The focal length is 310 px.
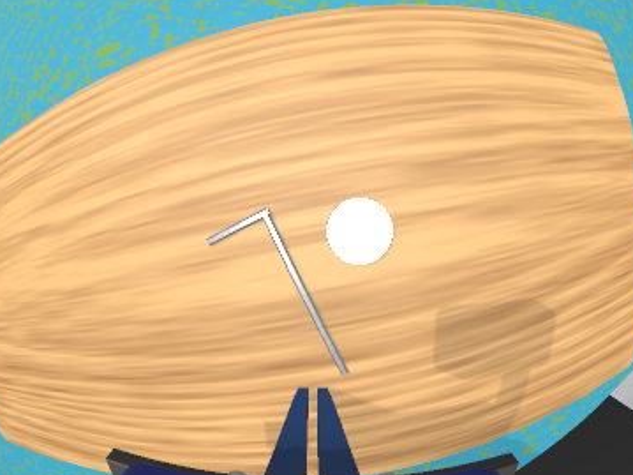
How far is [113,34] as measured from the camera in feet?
0.356

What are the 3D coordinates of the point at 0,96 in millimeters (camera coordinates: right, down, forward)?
(-206, -94, 110)

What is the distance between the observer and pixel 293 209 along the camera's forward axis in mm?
112

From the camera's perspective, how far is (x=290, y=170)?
111mm

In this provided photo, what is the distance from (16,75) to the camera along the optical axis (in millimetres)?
109

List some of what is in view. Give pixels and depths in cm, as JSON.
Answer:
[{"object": "coin", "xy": [360, 230], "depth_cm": 11.0}, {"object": "hex key", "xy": [291, 271], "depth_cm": 11.1}]

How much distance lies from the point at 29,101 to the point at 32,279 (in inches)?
4.02

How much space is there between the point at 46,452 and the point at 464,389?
0.927ft

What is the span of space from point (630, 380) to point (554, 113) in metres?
1.654

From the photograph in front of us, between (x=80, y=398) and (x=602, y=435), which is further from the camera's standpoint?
(x=602, y=435)

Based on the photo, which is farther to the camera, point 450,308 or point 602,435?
point 602,435

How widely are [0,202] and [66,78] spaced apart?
8.3 cm

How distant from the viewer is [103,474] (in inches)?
4.93

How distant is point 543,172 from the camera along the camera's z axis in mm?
110

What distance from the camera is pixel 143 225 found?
11.3 centimetres

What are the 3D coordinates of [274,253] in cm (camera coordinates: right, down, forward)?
(-1.6, 0.6, 11.3)

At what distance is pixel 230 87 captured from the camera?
109mm

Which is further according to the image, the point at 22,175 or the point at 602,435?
the point at 602,435
